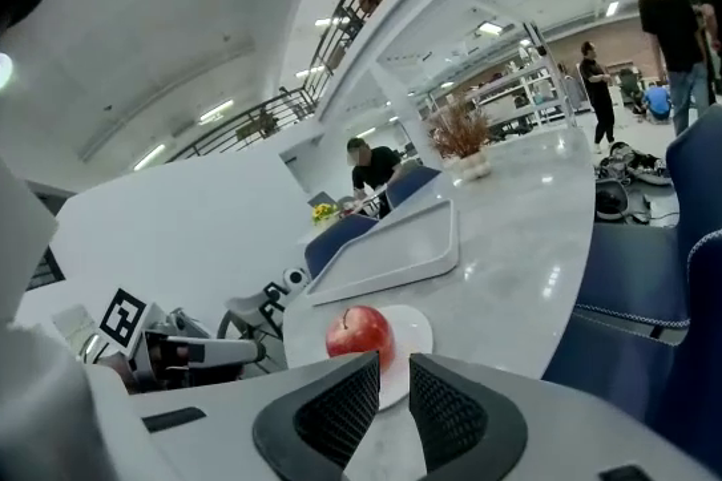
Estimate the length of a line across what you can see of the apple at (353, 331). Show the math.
Actual size: about 7.4 cm
Opposite edges: (330, 325), (394, 343)
Size in the image = sqrt((394 - 330)^2 + (343 - 325)^2) = 66 px
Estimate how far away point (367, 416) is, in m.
0.091
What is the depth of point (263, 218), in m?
2.563
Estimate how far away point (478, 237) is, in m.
0.339
